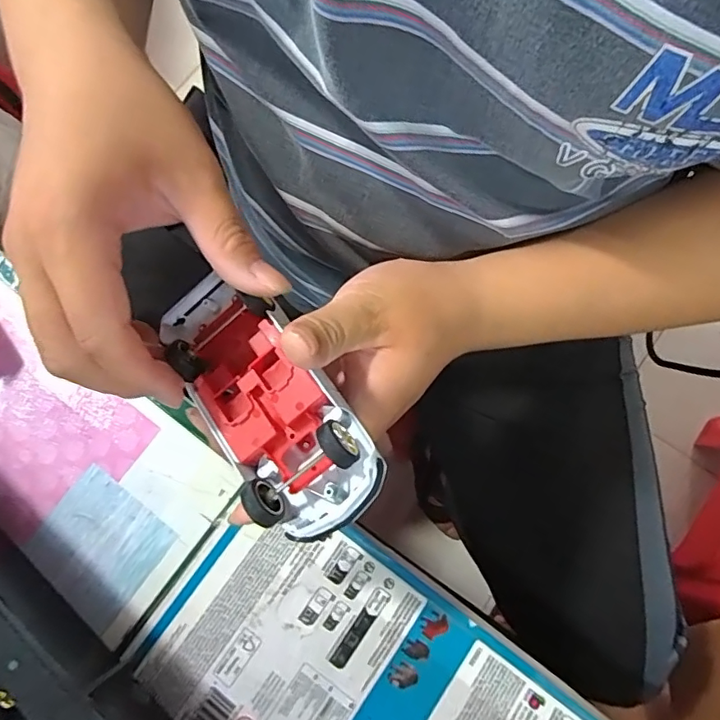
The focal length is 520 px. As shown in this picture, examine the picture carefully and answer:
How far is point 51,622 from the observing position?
0.28 meters

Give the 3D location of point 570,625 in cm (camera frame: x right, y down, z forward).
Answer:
(16.5, 20.8, 41.9)

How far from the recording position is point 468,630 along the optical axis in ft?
0.96

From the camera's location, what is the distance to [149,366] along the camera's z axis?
20.0cm

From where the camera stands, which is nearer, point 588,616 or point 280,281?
point 280,281

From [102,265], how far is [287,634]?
221 mm

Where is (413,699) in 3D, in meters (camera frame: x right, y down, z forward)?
(0.028, 0.183, 0.284)

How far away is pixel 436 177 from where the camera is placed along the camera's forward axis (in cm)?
25.5

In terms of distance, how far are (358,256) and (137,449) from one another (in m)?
0.18

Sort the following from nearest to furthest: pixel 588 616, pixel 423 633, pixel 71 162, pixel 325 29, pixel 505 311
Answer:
pixel 71 162 → pixel 325 29 → pixel 505 311 → pixel 423 633 → pixel 588 616

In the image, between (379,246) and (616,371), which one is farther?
(616,371)

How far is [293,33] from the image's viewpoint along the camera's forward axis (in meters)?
0.23

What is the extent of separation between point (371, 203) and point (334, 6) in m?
0.11

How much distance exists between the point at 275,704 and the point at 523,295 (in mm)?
254

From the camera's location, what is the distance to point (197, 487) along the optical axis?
30.9 centimetres

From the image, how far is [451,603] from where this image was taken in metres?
0.30

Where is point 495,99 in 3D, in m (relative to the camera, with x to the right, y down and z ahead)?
(0.057, -0.110, 0.220)

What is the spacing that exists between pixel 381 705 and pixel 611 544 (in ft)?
0.80

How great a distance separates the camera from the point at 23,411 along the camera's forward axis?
313 mm

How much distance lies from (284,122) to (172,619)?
0.927 feet

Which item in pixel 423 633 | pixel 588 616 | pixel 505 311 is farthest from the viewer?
pixel 588 616

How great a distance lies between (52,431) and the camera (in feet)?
1.02

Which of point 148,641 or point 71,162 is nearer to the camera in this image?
point 71,162
